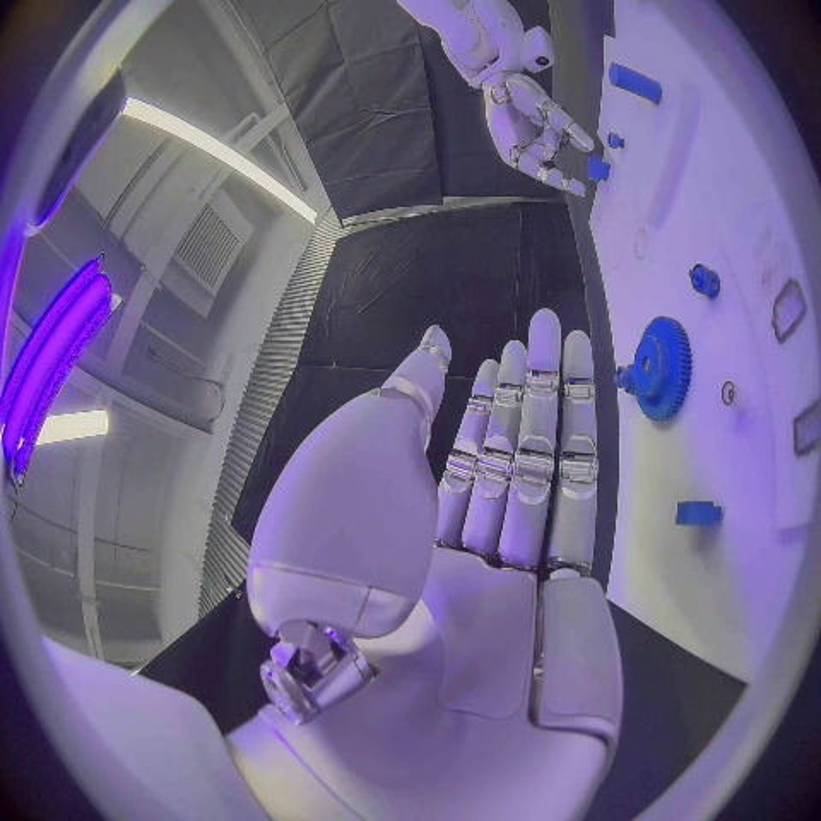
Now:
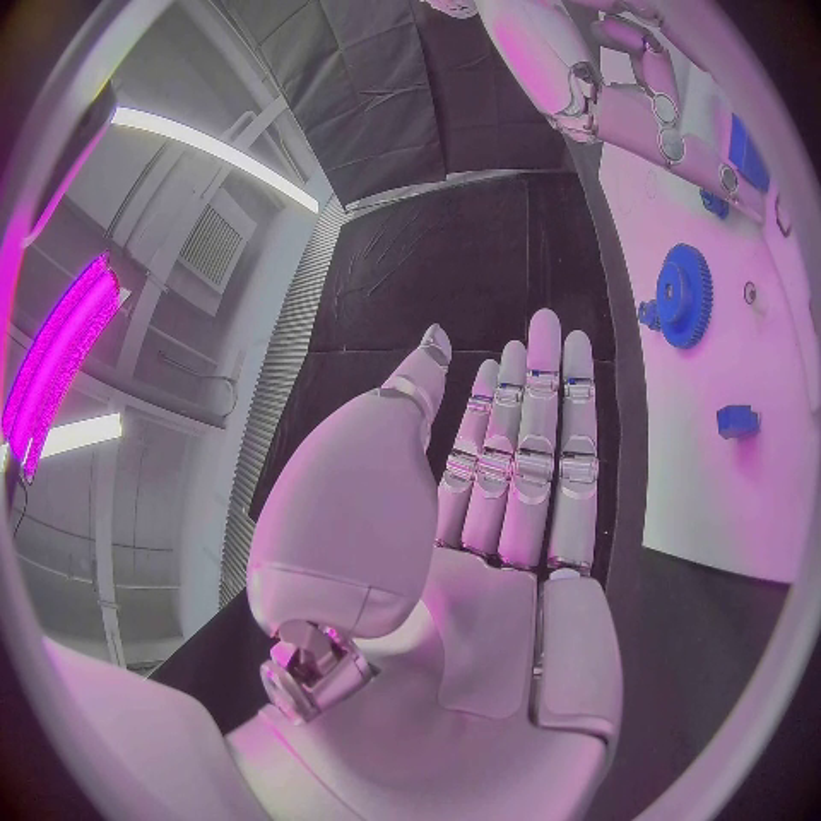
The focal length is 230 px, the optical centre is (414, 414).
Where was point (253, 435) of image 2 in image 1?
[239, 442]
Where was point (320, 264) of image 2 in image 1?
[314, 275]
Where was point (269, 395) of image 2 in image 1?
[257, 404]
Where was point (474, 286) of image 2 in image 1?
[464, 311]
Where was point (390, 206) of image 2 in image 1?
[387, 224]
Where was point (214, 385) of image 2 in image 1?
[202, 388]
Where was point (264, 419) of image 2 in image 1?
[250, 428]
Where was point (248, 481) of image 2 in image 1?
[232, 489]
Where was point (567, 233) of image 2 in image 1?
[557, 263]
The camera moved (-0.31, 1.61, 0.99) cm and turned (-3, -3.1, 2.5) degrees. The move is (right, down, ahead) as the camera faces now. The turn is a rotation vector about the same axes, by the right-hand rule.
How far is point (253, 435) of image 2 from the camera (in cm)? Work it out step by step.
In image 1: (239, 442)
Lens distortion: too large to triangulate
Estimated depth: about 118.0 cm
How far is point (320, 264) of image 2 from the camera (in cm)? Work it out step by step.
In image 1: (314, 275)
Lens distortion: too large to triangulate
Estimated depth: about 127.7 cm
